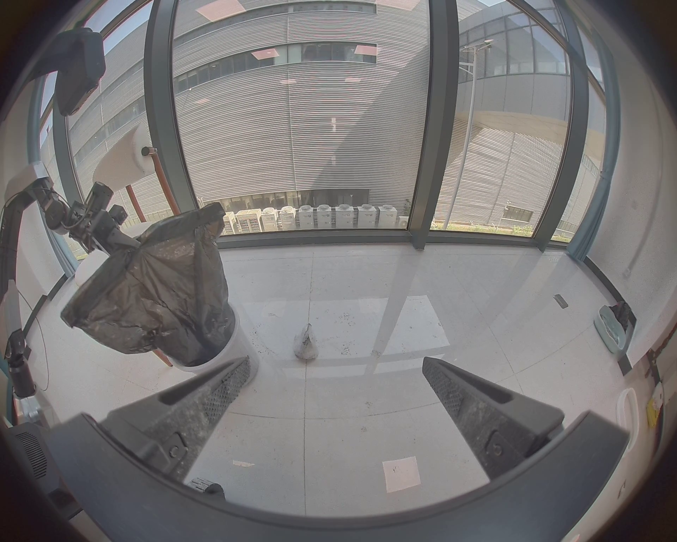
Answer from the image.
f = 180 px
Figure out whether the spot at (335, 322) or the spot at (212, 176) is nearer the camera.
1: the spot at (212, 176)
2: the spot at (335, 322)
=> 2
What's the distance to the spot at (385, 212) from the camera position?
1: 414 mm
2: 1124 mm
3: 682 mm
4: 251 mm
=> 2
If I'm looking through this camera, how far away is the spot at (202, 331)?
1: 358 mm
2: 567 mm
=> 1
The spot at (419, 355) and the spot at (420, 254): which is further from the camera?
1: the spot at (419, 355)
2: the spot at (420, 254)
=> 2
If you measured straight from the spot at (385, 212) to the spot at (477, 204) with a ruler, what would you get?
1: 251 mm
2: 421 mm
3: 150 mm
4: 705 mm
=> 4
